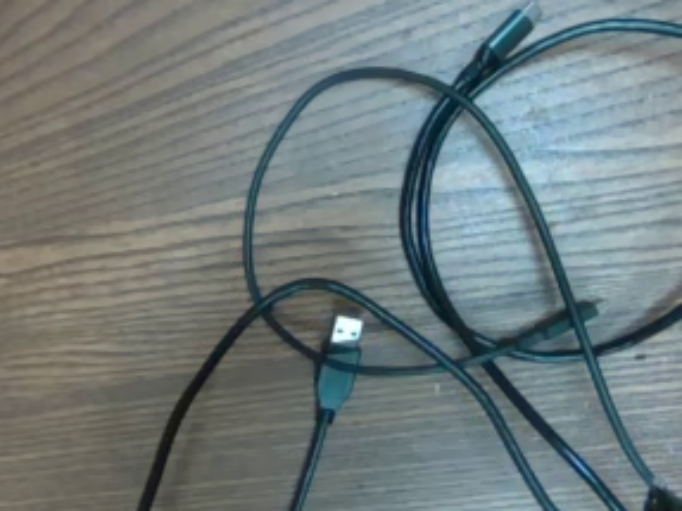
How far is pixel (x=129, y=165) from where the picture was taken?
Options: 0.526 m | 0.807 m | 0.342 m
0.342 m
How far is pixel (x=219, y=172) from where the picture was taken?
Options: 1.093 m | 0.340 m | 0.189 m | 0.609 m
0.340 m
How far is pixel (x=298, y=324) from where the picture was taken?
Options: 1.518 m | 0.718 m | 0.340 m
0.340 m
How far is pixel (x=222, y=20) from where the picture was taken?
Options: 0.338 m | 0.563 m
0.338 m
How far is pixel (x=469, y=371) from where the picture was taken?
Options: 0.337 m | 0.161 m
0.337 m
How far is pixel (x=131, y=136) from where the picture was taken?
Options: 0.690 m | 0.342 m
0.342 m
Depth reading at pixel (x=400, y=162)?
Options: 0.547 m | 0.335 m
0.335 m
